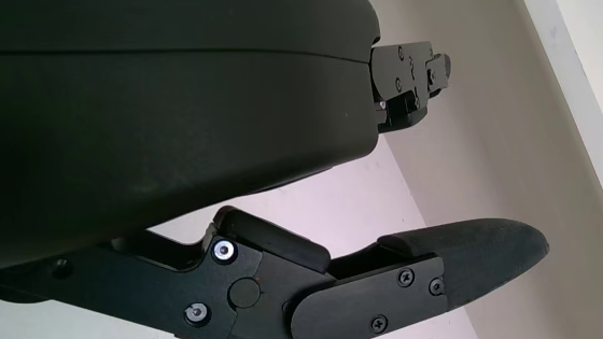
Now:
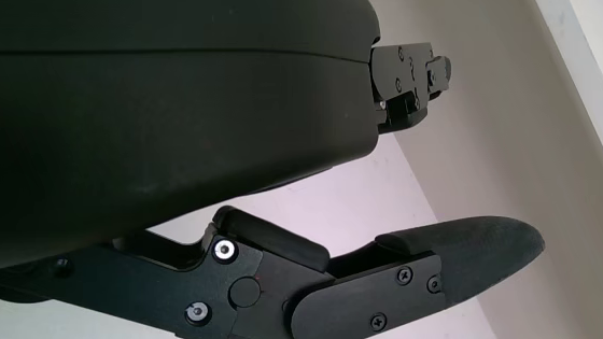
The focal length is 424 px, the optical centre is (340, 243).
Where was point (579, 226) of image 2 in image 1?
[566, 236]
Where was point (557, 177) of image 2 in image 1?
[545, 186]
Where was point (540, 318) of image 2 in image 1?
[525, 326]
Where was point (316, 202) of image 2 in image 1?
[305, 204]
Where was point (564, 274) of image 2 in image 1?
[550, 283]
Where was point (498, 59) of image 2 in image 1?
[490, 69]
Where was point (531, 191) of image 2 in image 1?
[519, 199]
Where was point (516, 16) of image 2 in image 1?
[508, 27]
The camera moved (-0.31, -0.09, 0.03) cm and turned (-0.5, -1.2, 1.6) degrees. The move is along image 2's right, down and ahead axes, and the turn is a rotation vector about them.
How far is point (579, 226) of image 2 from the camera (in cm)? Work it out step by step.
In image 1: (566, 236)
Lens distortion: small
With the camera's turn undone = (566, 236) rotated by (0.5, 1.2, -1.6) degrees = (577, 226)
Disparity in x = 577 - 579 = -2 px, too small to triangulate
Depth: about 52.5 cm
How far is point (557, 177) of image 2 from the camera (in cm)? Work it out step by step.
In image 1: (545, 186)
Lens distortion: small
With the camera's turn undone = (545, 186) rotated by (0.5, 1.2, -1.6) degrees = (555, 176)
Disparity in x = 555 - 557 = -2 px, too small to triangulate
Depth: about 51.7 cm
